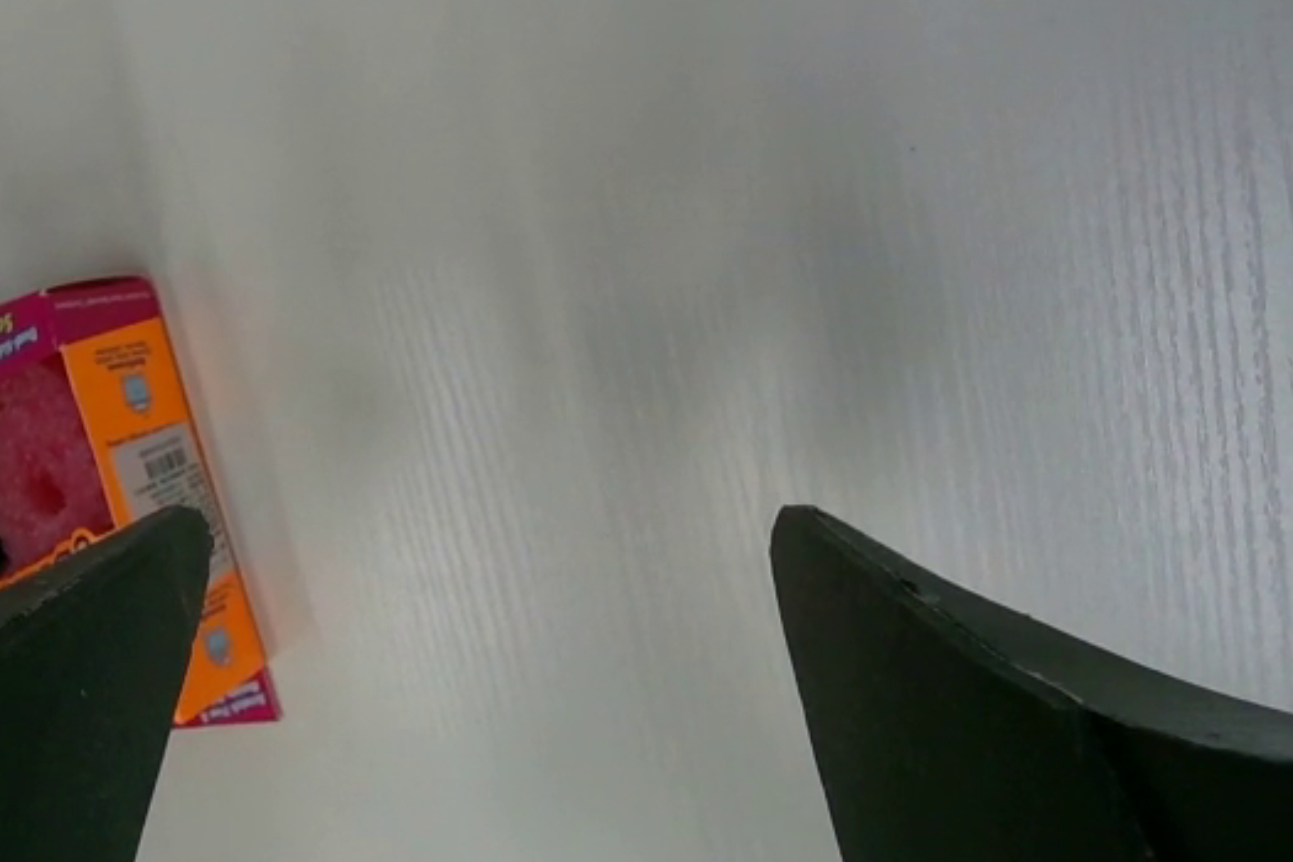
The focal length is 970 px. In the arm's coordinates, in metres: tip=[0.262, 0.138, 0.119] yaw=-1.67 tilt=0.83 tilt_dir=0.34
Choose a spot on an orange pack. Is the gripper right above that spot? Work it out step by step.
Orange pack: at (30, 422)
Where the gripper would land: (668, 420)
Gap right in the picture: about -0.180 m
Gap up in the picture: about -0.008 m
Picture right, in the arm's axes = (cos(yaw), sin(yaw)) = (cos(-1.67), sin(-1.67)) = (-0.099, -0.995)
Picture up, in the arm's axes = (-sin(yaw), cos(yaw)) = (0.995, -0.099)
Move = gap right * picture right + gap up * picture up = -0.180 * (-0.099, -0.995) + (-0.008) * (0.995, -0.099) = (0.010, 0.180) m
Target = tip + move = (0.262, 0.138) + (0.010, 0.180) = (0.272, 0.318) m
Length of the move = sqrt(0.010^2 + 0.180^2) = 0.180 m
Lined up (within 0.02 m)? 0.180 >= 0.02, so no
